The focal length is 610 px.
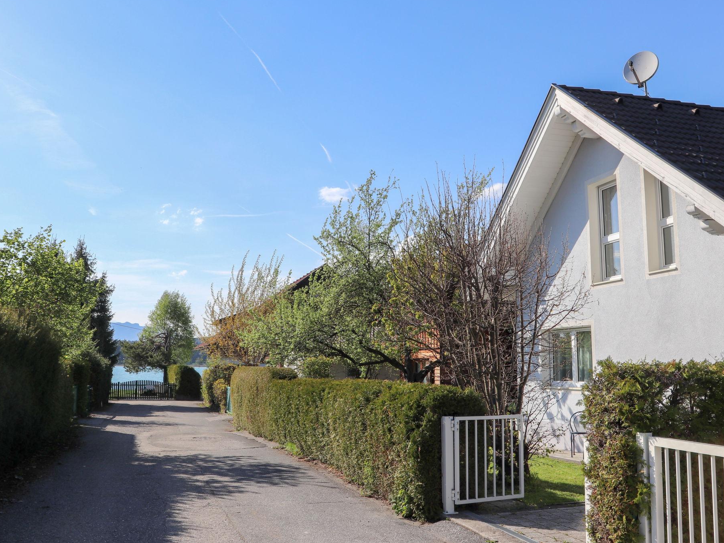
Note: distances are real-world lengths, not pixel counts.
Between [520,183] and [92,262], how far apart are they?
42.6 meters

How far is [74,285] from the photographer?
1590cm

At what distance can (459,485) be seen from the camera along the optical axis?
299 inches

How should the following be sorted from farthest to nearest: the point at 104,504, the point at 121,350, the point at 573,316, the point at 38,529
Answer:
the point at 121,350 > the point at 573,316 > the point at 104,504 > the point at 38,529

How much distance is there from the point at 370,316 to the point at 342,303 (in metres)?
0.75

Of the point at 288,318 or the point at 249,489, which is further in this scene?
the point at 288,318

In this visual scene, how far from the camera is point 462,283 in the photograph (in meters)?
9.35

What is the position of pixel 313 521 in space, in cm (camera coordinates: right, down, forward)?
(-59, 304, 750)

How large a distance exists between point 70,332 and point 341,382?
39.1 ft

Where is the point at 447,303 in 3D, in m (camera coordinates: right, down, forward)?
(1.35, 0.51, 9.62)

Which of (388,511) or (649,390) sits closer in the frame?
(649,390)

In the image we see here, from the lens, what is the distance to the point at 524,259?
955cm

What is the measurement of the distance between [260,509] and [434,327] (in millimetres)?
3920

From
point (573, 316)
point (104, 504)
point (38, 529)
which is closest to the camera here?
point (38, 529)

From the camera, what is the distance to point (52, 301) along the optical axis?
605 inches

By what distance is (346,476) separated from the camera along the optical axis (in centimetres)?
996

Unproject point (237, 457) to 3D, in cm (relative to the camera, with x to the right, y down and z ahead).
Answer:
(-260, 389, 1291)

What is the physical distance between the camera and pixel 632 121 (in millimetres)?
10884

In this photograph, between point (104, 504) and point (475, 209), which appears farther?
point (475, 209)

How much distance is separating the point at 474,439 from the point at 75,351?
65.0 ft

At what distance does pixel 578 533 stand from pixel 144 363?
5556cm

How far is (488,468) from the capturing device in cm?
812

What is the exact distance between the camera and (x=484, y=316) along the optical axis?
9.25 metres
